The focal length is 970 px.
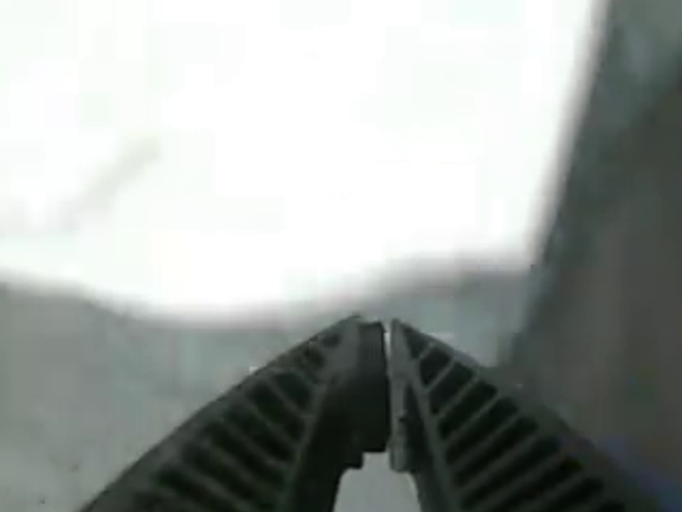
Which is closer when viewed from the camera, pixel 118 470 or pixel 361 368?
pixel 361 368

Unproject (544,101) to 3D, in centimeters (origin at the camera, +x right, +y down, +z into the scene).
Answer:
(4.2, -3.2, 19.4)

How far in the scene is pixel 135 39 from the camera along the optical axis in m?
0.197

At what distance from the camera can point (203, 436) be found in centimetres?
10.8

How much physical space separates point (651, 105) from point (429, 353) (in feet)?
0.290

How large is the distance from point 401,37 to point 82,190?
75 mm

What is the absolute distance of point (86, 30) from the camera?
197 millimetres

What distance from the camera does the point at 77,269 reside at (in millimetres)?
218

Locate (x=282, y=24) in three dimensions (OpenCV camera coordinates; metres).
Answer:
(-0.012, -0.046, 0.193)

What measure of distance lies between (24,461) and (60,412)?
0.055ft

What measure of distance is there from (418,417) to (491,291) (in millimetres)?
101

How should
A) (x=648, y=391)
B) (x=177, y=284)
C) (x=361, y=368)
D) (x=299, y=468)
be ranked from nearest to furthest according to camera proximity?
(x=299, y=468) → (x=361, y=368) → (x=648, y=391) → (x=177, y=284)

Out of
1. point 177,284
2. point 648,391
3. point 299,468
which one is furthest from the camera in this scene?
point 177,284

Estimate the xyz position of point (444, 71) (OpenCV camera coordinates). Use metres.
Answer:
(0.021, -0.037, 0.194)

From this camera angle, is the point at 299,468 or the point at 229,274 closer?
the point at 299,468

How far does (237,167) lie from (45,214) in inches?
1.67

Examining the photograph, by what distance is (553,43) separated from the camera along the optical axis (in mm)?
190

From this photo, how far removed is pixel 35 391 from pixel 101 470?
0.081ft

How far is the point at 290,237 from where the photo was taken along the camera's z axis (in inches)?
8.30

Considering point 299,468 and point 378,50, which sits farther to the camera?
point 378,50

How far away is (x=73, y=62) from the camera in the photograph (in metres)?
0.200

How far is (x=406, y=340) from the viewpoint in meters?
0.130

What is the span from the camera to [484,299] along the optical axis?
21.3 cm
